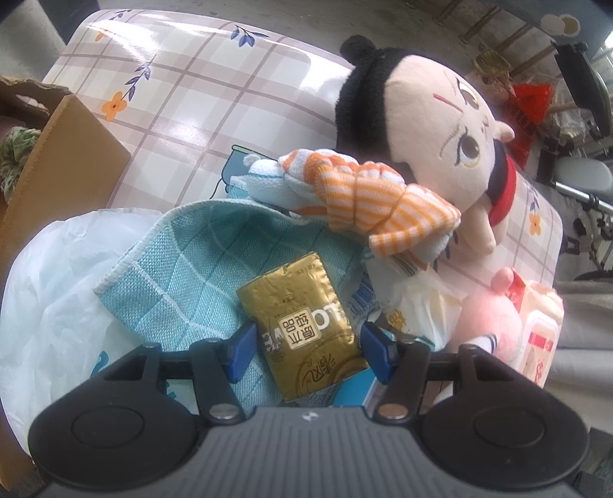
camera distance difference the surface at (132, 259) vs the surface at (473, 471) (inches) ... 3.1
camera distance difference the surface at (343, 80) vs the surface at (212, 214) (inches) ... 3.9
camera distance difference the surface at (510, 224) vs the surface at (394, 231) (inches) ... 5.8
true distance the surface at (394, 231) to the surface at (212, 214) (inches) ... 4.1
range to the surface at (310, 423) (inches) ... 2.2
